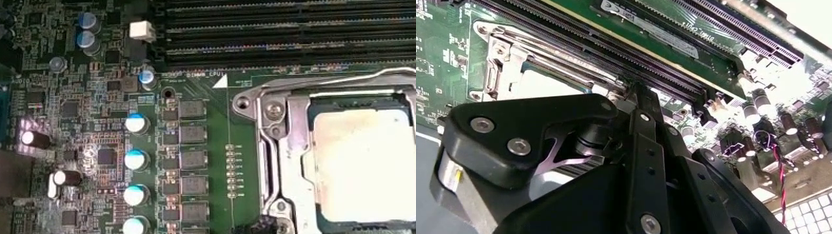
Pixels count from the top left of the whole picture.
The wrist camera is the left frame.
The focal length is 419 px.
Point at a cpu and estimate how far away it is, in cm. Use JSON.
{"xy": [365, 163], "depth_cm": 16.6}
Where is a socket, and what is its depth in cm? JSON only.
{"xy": [286, 171], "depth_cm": 16.8}
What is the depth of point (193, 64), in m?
0.183
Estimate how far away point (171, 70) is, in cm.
18.5
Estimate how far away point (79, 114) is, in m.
0.183
